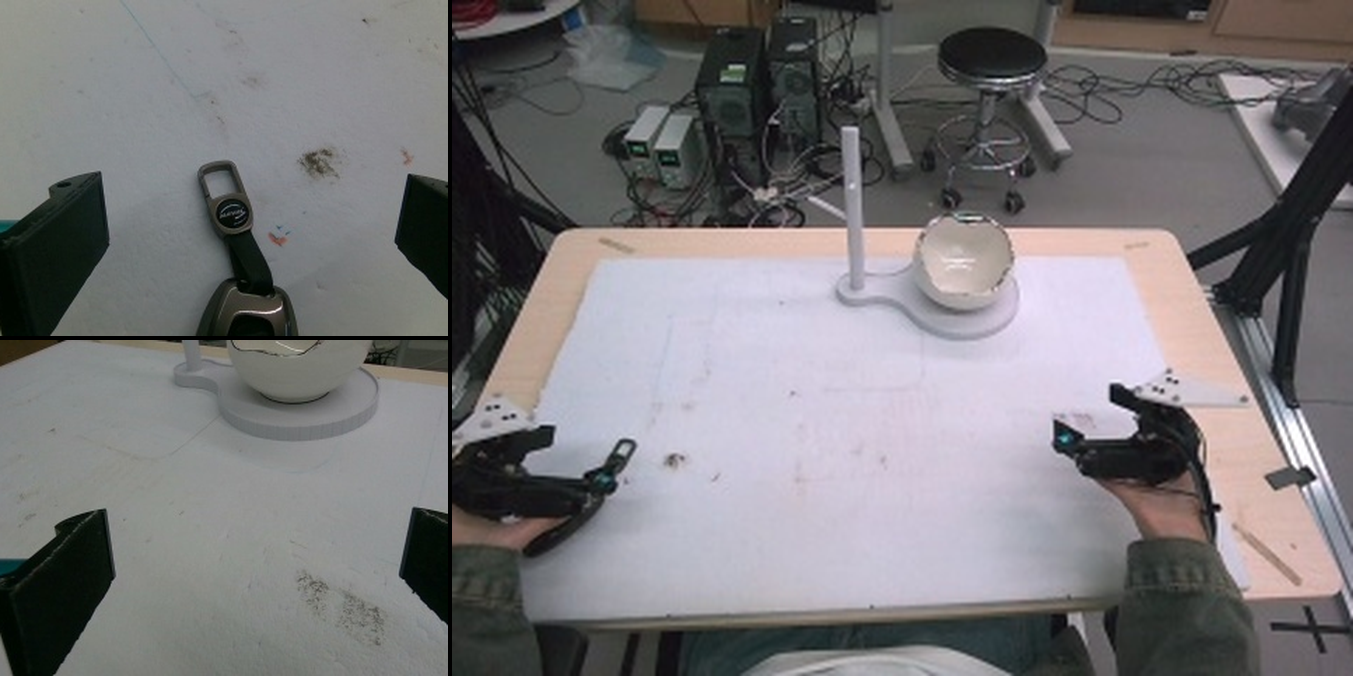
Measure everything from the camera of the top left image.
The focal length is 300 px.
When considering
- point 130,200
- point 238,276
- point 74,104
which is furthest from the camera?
point 74,104

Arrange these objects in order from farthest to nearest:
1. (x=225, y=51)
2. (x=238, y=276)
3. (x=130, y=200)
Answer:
(x=225, y=51) → (x=130, y=200) → (x=238, y=276)

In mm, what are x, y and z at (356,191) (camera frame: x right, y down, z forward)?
(73, 13, 168)

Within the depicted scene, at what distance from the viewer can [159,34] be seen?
228 millimetres

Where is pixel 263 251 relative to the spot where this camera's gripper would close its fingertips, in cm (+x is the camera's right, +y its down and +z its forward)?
(1.1, 3.3, 3.3)

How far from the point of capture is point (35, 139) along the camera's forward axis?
171mm

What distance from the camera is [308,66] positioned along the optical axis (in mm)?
219

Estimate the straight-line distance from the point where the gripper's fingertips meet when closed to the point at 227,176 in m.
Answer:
0.054

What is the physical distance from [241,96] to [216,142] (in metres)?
0.041

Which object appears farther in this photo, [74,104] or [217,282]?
[74,104]

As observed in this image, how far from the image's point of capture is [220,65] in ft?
0.701

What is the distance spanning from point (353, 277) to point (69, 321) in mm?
128

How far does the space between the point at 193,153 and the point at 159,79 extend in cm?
6.4

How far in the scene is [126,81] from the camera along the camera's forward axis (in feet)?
0.655

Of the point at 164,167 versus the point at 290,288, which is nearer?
the point at 290,288

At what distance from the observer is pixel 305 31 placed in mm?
241

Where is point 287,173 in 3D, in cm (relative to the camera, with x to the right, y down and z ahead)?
(3.6, 0.3, 17.1)

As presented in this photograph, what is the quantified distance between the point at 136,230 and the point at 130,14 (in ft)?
0.586

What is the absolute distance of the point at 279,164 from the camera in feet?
0.570

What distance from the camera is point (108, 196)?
0.156 m

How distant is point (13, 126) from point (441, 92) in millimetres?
281

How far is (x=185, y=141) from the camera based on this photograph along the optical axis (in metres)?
0.178

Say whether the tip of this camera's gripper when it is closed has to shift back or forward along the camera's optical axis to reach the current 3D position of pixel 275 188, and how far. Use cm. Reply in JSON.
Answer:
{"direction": "forward", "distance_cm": 5.2}

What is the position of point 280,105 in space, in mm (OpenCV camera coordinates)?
(37, -40, 197)

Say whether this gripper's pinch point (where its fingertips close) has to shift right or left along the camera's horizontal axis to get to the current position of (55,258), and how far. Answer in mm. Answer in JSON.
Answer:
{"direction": "left", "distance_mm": 46}

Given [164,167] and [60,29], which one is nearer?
[164,167]
